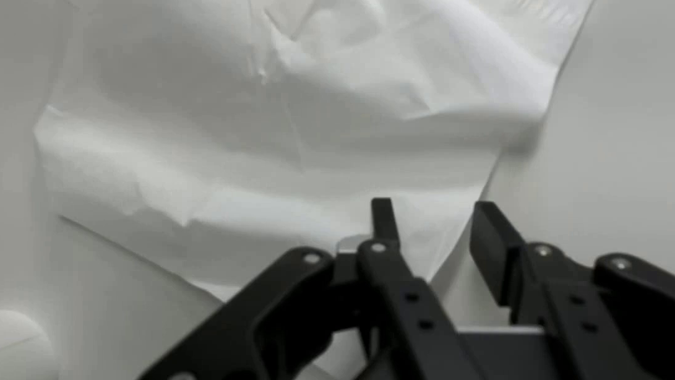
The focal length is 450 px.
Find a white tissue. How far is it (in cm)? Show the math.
Position in the image: (296, 85)
Edge pixels: (38, 125), (534, 125)
Size in the image = 534 - 38 = 496 px
Real size: about 24.3 cm
Depth = focal length * real size / size in the image = 450 * 24.3 / 496 = 22.0 cm
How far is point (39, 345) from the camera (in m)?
0.223
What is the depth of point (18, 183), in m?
0.232
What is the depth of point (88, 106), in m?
0.229
